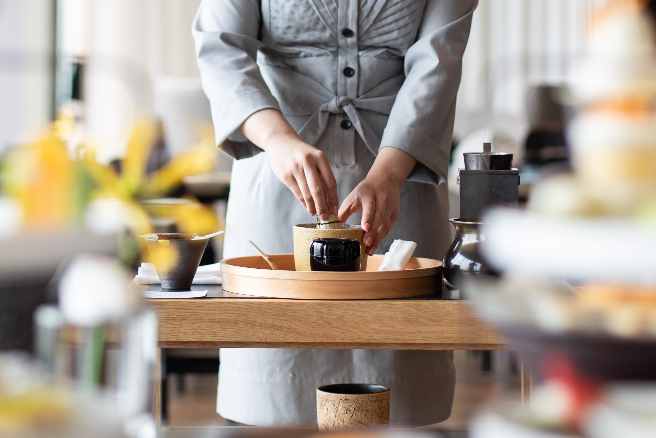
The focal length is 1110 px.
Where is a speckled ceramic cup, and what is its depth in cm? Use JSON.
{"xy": [321, 233], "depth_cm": 190.2}
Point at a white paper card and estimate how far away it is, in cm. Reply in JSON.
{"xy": [174, 294], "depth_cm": 180.3}
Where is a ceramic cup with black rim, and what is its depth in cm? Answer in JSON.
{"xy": [352, 406], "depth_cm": 165.6}
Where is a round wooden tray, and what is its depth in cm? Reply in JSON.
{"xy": [329, 282], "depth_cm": 175.7}
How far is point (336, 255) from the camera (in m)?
1.828
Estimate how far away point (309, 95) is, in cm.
229.1
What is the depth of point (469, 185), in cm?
199.2
